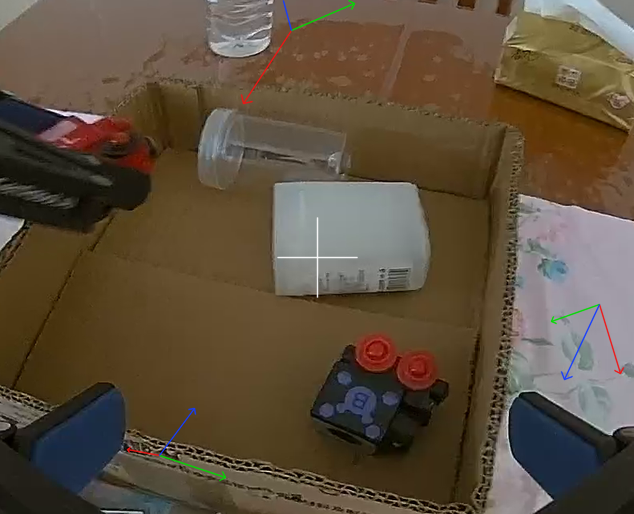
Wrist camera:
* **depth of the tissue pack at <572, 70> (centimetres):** 46
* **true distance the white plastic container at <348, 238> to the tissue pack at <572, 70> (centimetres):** 29
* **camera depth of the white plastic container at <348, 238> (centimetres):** 31
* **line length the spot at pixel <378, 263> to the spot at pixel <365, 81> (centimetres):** 26
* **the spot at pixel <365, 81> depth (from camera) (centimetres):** 51
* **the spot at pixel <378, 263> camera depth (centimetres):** 31
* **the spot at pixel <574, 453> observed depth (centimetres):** 10
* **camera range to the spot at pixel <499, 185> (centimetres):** 35
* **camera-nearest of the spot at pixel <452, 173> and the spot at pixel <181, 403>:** spot at pixel <181, 403>
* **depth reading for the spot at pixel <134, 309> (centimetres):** 33
